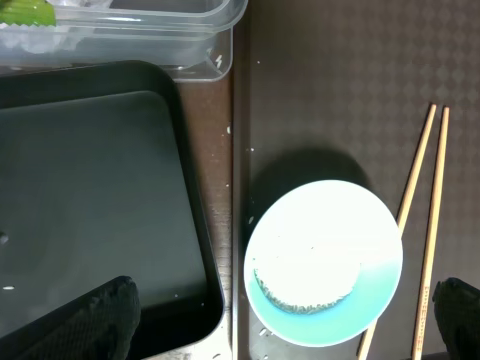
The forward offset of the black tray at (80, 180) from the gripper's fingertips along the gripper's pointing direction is 13.2 cm.
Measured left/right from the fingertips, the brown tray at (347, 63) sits 5.2 cm right.
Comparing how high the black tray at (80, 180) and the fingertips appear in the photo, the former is higher.
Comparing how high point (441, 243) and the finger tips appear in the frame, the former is higher.
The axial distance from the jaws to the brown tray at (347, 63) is 22.0 cm.
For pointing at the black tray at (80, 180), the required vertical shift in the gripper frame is down.
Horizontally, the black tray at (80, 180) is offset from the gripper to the left.
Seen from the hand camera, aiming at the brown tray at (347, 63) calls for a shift up.
